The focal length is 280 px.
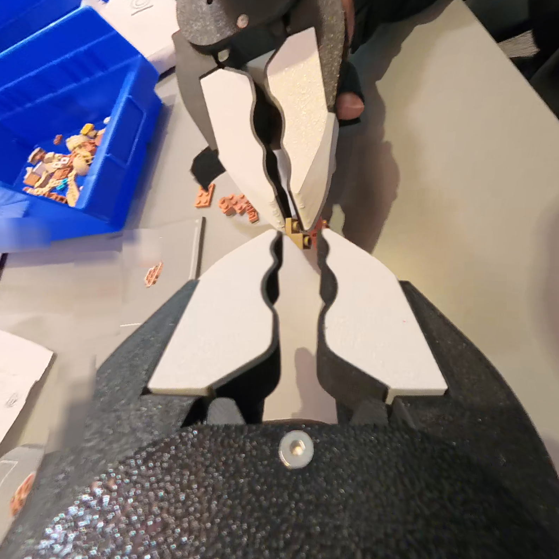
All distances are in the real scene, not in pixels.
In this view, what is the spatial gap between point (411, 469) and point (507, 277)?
15.0cm

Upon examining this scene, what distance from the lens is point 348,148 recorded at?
0.720 feet

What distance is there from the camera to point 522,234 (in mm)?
151

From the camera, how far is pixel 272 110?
15.6 cm

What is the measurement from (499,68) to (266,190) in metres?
0.204

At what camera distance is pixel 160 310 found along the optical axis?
8.6 centimetres

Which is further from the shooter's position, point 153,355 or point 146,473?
point 153,355

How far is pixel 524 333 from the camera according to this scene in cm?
14.0

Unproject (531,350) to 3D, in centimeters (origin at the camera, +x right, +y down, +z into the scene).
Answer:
(12.8, 3.6, 13.7)

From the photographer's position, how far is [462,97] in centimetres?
18.9

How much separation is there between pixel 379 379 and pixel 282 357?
13.3 centimetres

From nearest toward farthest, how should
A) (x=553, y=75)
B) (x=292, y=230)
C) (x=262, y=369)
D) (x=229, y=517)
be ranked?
(x=229, y=517), (x=262, y=369), (x=292, y=230), (x=553, y=75)

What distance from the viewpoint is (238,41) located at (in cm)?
13.7

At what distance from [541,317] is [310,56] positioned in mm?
175

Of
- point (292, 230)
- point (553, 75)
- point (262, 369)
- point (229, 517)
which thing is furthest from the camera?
point (553, 75)

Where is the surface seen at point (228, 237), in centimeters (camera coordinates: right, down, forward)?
(-4.2, -3.7, 24.4)

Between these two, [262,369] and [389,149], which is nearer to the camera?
[262,369]

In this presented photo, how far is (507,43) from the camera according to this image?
30.7cm

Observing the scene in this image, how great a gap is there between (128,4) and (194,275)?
0.408 m

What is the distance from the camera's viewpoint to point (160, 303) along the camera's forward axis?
9.87 inches

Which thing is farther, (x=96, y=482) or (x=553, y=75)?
(x=553, y=75)

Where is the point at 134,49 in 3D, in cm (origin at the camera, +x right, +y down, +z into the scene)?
(-15.9, -25.4, 30.4)

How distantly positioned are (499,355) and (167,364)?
159 millimetres
